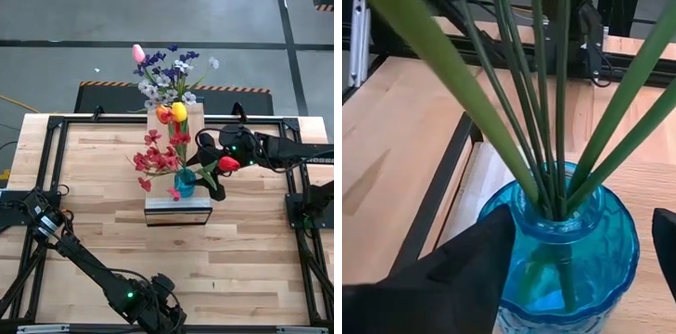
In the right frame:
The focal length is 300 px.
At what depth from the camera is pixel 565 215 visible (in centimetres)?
9.8

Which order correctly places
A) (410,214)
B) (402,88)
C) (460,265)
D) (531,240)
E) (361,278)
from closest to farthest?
(460,265) < (531,240) < (361,278) < (410,214) < (402,88)

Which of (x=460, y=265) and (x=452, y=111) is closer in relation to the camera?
(x=460, y=265)

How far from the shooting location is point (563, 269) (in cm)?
9.6

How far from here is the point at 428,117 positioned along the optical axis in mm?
479

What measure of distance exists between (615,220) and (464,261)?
5.8 cm

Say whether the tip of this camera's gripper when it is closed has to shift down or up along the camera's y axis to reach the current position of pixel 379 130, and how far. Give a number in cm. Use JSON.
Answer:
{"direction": "up", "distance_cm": 7.1}

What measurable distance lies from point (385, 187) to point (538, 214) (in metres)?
0.34

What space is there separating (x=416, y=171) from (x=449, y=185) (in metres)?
0.06

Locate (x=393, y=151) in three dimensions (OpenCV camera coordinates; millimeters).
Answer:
(-155, -21, 441)

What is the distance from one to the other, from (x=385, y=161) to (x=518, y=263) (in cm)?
37.1

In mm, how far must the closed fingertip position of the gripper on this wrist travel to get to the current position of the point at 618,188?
130

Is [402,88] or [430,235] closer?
[430,235]

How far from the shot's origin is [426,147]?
442 mm

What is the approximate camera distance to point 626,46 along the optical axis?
1.866 ft

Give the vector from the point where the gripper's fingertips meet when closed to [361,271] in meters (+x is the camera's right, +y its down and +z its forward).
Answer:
(-0.180, 0.091, 0.236)

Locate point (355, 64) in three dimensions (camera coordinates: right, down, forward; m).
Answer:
(-0.250, -0.170, 0.541)

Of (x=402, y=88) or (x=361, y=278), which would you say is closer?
(x=361, y=278)

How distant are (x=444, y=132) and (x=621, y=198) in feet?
1.01

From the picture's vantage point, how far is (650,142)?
0.42m

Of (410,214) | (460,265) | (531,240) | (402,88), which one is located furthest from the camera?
(402,88)

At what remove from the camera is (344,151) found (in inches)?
17.59

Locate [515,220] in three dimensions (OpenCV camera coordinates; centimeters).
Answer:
(0.3, 1.8, 10.3)

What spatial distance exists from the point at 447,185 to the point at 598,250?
1.020 ft

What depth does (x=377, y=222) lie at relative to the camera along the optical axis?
1.231 feet

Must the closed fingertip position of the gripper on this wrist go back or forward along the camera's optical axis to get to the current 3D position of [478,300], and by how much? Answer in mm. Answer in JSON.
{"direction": "back", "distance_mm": 32}

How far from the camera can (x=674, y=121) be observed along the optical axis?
1.471 feet
